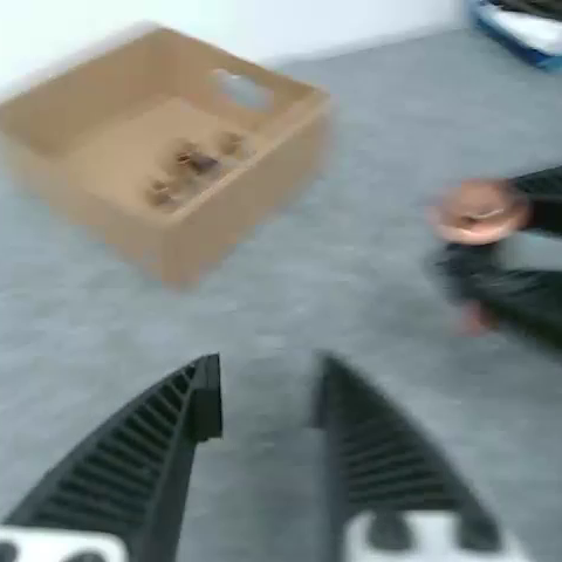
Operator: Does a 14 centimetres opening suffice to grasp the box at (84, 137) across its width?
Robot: No
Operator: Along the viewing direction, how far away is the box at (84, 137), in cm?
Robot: Around 46.1 centimetres
